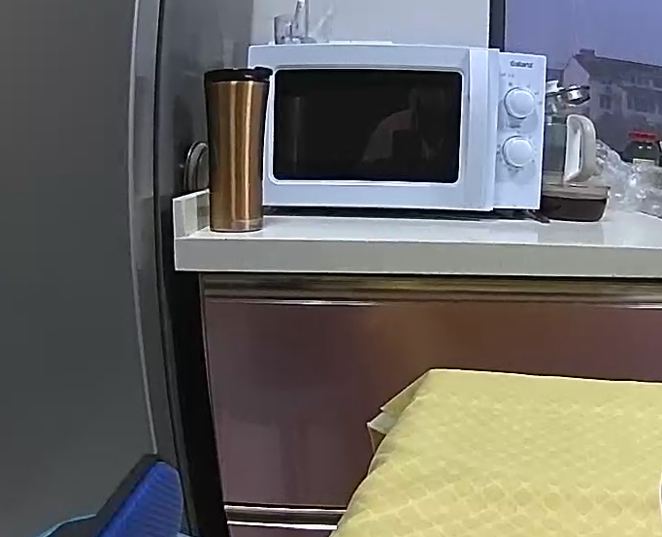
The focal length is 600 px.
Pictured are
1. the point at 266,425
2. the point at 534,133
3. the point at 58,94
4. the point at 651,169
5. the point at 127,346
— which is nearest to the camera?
the point at 58,94

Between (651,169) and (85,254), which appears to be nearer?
(85,254)

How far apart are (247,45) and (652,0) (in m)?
0.989

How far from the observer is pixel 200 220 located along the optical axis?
0.731 m

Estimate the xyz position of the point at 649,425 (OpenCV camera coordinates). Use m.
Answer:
(0.231, 0.116, 0.383)

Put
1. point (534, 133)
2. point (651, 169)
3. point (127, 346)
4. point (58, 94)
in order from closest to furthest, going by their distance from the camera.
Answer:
point (58, 94) → point (127, 346) → point (534, 133) → point (651, 169)

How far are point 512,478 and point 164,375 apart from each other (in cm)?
48.6

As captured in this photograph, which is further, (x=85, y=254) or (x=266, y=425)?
(x=266, y=425)

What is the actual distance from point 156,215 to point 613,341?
1.897 ft

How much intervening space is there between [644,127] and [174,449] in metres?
1.244

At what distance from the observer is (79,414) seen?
626 millimetres

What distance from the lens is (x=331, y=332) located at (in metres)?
0.706

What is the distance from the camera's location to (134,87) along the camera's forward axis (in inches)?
22.57

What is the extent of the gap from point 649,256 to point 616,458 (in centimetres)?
41.2

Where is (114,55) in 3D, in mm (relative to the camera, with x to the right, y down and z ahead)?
(-227, -215, 557)

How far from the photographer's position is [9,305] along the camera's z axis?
576 millimetres

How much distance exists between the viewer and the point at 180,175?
0.749m

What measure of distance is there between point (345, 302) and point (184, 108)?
33.0cm

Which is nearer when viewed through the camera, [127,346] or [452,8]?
[127,346]

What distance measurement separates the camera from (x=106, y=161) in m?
0.581

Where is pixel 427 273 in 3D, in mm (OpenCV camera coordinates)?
(112, 6, 687)

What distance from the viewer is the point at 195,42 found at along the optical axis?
767 millimetres

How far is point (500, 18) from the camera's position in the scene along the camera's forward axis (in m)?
1.251
